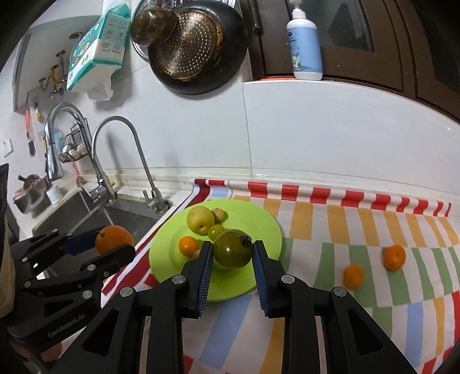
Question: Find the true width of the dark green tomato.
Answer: The true width of the dark green tomato is 1.0in.

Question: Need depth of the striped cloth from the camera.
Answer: The scene depth at the striped cloth is 10.3in.

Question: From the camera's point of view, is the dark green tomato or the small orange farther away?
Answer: Looking at the small orange and the dark green tomato, the one further back is the small orange.

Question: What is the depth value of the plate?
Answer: The plate appears at a camera distance of 11.5in.

